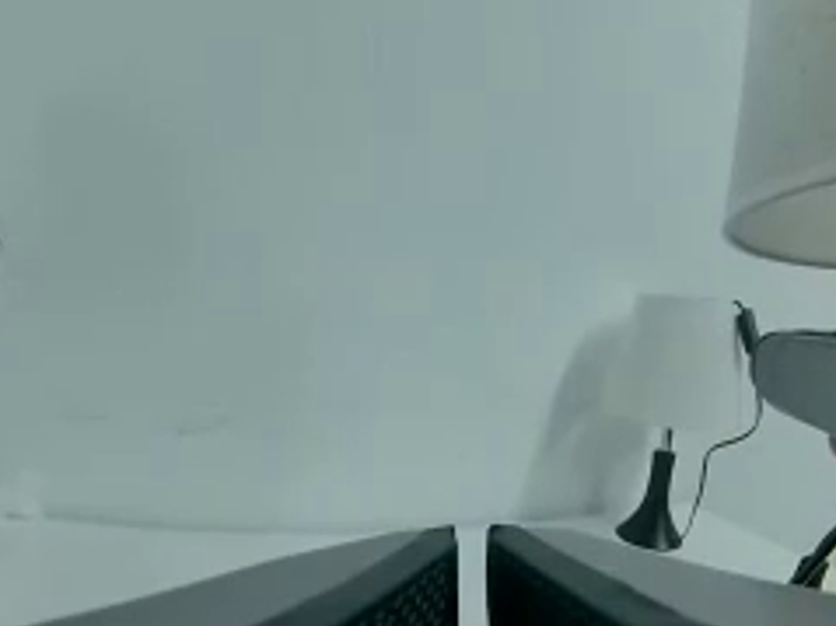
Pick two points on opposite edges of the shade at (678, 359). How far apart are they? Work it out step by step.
Real span ≈ 17.3 cm
Edge pixels: (674, 428), (682, 298)
Apparent span = √((682 - 674)² + (428 - 298)²) = 130 px
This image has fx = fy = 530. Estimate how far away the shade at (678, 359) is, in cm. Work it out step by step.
Depth = focal length × real span / apparent span = 530 × 17.3 / 130 = 70.5 cm
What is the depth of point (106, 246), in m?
0.529
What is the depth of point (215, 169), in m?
0.578
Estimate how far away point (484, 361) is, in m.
0.735
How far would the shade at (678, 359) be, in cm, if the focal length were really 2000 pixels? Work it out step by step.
Depth = focal length × real span / apparent span = 2000 × 17.3 / 130 = 266.2 cm
